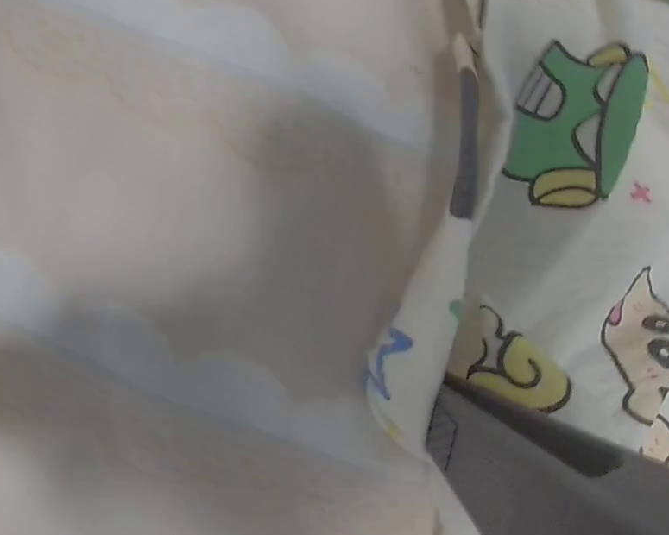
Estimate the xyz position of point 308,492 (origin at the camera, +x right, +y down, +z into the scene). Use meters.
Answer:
(-0.004, 0.056, 0.112)

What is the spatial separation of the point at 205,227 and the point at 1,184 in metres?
0.050

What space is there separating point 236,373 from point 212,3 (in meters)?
0.091

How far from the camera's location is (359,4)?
107 mm

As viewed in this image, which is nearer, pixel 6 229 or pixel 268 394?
pixel 6 229

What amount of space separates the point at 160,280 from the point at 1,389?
47 millimetres

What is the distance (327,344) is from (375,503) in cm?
4.6

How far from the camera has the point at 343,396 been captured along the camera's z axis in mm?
112

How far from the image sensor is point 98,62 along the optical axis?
0.088m

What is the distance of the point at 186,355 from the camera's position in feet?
0.328

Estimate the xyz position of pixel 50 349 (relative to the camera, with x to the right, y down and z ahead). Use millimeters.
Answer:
(-62, 22, 90)

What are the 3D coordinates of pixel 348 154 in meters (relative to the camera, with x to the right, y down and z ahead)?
(0.004, -0.027, 0.108)

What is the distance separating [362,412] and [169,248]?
6.1cm

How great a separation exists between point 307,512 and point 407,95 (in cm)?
10.7

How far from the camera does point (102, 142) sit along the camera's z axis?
90 millimetres

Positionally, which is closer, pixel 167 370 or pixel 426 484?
pixel 167 370

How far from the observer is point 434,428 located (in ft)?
0.317

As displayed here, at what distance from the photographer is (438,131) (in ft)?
0.374

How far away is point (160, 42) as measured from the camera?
0.092 metres

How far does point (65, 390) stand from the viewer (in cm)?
9.2
